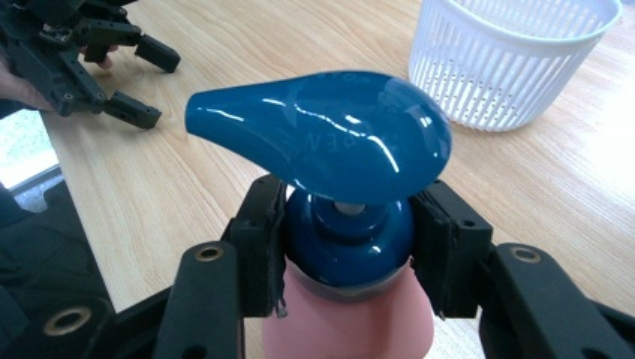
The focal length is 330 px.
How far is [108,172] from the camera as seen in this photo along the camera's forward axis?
0.272 m

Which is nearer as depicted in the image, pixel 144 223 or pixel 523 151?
pixel 144 223

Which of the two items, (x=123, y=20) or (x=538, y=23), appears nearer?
(x=538, y=23)

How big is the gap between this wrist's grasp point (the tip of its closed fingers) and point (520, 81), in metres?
0.185

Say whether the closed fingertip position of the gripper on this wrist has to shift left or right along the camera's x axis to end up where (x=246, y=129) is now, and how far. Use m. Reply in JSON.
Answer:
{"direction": "left", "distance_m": 0.022}

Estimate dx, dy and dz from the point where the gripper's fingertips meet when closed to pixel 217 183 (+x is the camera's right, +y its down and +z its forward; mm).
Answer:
(-88, -3, 147)

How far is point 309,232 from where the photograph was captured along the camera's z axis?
3.35 inches

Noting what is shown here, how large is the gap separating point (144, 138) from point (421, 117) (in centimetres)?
29.2

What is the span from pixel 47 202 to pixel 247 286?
36.6cm

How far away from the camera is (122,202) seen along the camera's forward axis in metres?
0.254

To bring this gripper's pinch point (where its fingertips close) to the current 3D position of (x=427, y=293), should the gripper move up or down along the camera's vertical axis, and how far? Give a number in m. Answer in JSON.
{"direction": "down", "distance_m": 0.023}

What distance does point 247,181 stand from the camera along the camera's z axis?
0.258m

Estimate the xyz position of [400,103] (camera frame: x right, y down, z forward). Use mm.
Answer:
(16, -14, 61)

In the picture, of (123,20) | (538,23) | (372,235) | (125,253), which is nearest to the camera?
(372,235)

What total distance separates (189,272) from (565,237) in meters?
0.247

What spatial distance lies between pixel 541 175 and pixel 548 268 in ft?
0.734

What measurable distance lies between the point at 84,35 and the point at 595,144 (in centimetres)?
43.9

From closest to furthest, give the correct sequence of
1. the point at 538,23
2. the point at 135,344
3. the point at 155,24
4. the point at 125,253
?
1. the point at 135,344
2. the point at 125,253
3. the point at 538,23
4. the point at 155,24

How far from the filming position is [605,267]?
0.204 meters

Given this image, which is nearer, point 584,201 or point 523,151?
point 584,201

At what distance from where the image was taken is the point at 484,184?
9.60 inches

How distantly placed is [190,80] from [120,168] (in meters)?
0.121

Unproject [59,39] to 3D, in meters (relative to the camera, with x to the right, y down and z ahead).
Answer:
(-0.201, -0.109, 0.252)

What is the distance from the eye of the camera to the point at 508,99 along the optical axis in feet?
0.776

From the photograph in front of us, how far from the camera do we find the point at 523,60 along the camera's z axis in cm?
20.5

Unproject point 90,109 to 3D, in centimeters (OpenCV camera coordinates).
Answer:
(-18.3, -5.6, 26.1)

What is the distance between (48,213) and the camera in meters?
0.314
